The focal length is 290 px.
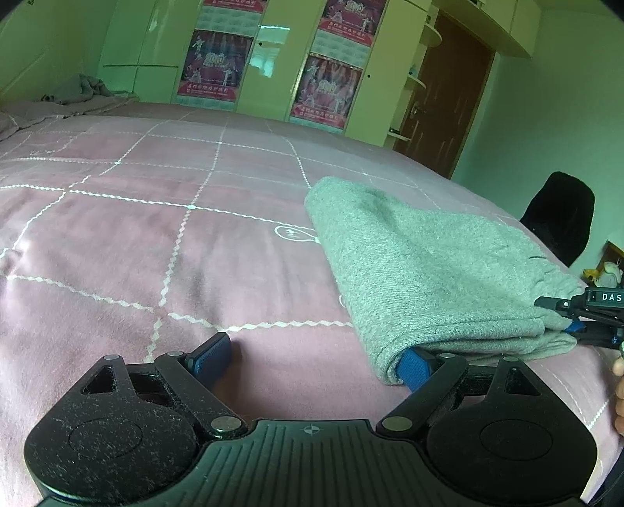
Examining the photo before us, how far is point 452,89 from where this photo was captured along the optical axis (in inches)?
96.92

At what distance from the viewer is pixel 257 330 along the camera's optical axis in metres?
0.178

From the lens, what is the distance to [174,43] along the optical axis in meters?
1.347

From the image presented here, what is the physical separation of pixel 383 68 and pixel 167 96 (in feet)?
5.187

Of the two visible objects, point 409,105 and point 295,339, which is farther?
point 409,105

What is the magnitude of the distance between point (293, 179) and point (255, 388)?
41.7 cm

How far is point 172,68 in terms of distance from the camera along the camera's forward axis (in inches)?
57.12

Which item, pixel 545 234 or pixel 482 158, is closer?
pixel 545 234

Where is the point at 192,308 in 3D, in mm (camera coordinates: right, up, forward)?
(-75, -26, 173)

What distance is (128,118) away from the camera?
649 mm

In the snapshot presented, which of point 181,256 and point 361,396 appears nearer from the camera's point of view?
point 361,396

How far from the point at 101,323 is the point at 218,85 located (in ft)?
6.601

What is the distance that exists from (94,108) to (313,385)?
126.1 centimetres

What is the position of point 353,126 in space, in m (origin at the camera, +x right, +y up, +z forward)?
(0.317, 1.075, 2.048)

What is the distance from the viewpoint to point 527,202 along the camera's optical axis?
2226 millimetres

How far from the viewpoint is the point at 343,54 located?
1686 mm

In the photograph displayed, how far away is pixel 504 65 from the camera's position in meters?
2.237

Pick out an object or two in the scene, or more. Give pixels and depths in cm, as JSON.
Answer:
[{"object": "pink bed", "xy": [163, 242], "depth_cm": 22.5}]
